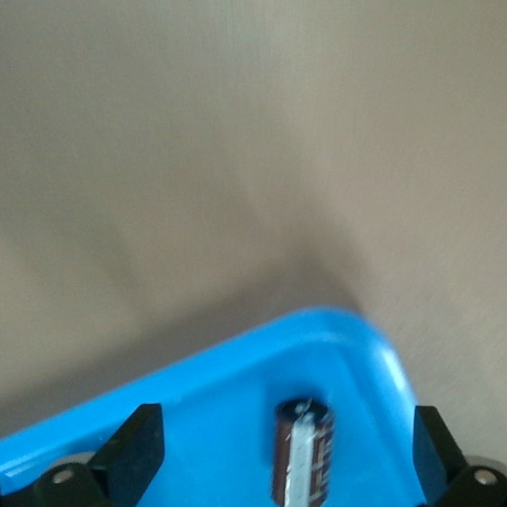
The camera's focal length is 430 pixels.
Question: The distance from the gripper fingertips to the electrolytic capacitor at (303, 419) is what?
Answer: roughly 0.046 m

